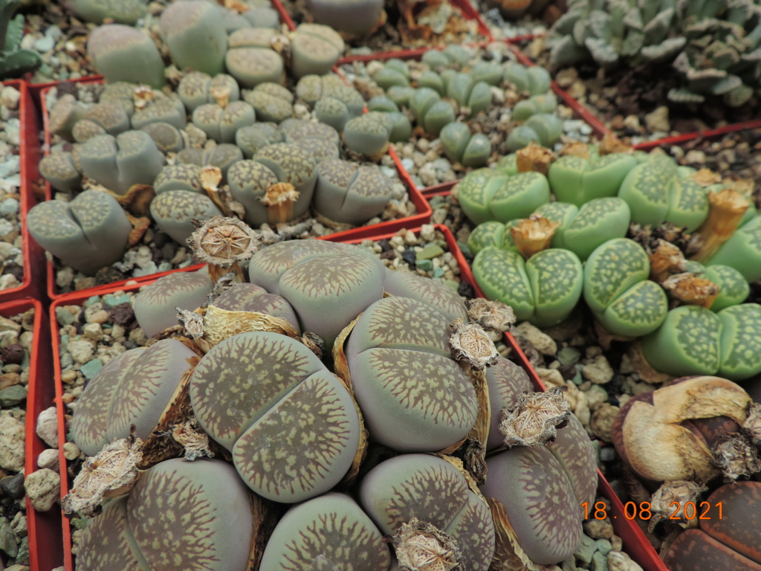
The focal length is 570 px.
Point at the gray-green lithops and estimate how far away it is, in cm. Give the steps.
Location: (277, 414)
Edges: (215, 346), (338, 481)
Span in pixels = √((338 - 215)² + (481 - 346)²) = 183 px
Actual span ≈ 2.6 cm
Distance from the camera = focal length · actual span / span in pixels = 570 · 2.6 / 183 = 8.1 cm
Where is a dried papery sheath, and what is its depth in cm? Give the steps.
Location: (104, 476)
Edges: (66, 513), (141, 440)
Span in pixels = √((141 - 66)² + (513 - 440)²) = 105 px
Actual span ≈ 1.5 cm
Distance from the camera = focal length · actual span / span in pixels = 570 · 1.5 / 105 = 8.1 cm
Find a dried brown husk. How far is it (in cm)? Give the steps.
Location: (535, 418)
Edges: (504, 436), (567, 400)
Span in pixels = √((567 - 504)² + (436 - 400)²) = 73 px
Actual span ≈ 1.2 cm
Distance from the camera = focal length · actual span / span in pixels = 570 · 1.2 / 73 = 9.4 cm
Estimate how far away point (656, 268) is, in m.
0.14
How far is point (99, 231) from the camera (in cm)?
13.8
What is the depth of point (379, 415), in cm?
8.4
